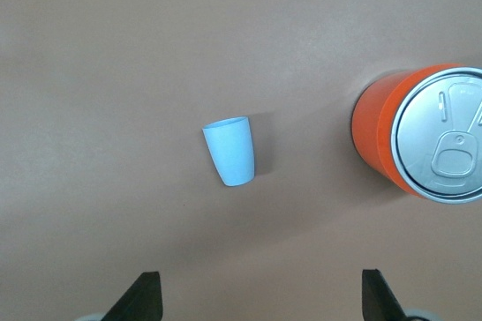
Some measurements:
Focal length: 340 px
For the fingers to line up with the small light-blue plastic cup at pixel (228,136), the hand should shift 74 mm to the left.
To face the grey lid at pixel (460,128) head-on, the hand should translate 223 mm to the right and 59 mm up.
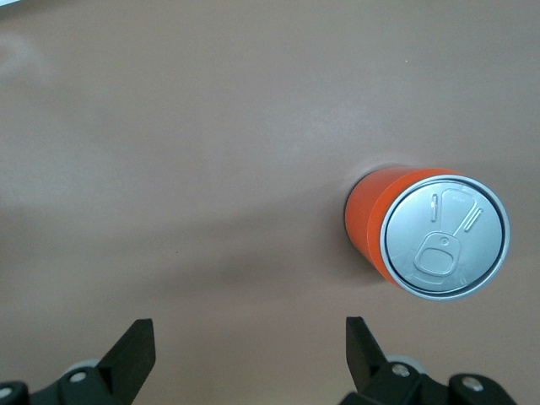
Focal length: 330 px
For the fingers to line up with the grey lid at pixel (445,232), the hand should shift 235 mm to the right.
